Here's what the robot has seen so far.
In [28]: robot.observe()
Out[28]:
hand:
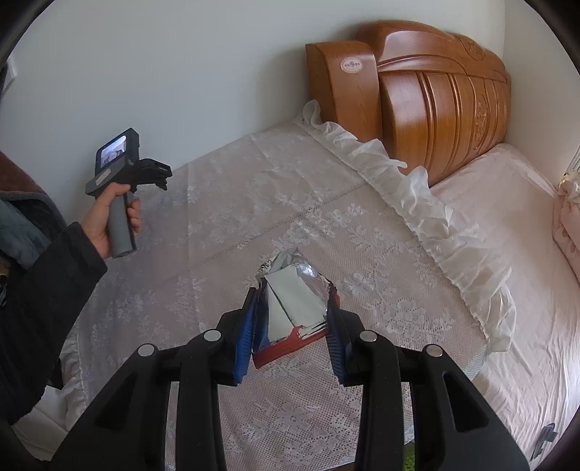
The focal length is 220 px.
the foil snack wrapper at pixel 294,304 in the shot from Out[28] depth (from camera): 10.9cm
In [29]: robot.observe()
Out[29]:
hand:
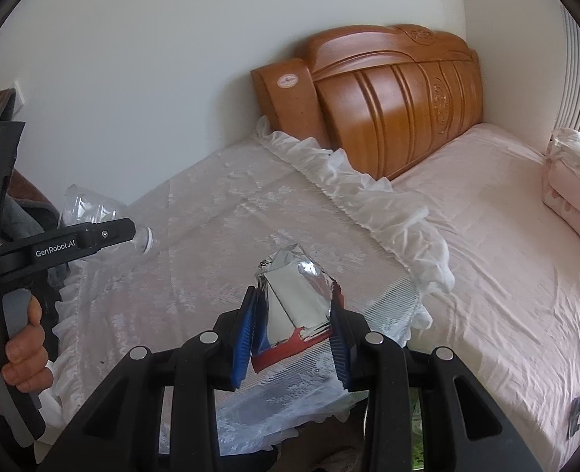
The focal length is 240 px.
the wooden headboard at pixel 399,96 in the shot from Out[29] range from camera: 65.7cm
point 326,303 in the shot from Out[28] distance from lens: 11.2cm
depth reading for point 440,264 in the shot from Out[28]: 23.4cm
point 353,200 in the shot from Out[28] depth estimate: 31.2cm
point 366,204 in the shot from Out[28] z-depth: 30.6cm
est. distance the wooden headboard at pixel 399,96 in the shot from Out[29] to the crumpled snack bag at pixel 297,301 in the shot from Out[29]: 83.6cm
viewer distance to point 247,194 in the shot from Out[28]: 35.4cm
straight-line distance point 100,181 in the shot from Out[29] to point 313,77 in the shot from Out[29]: 66.1cm
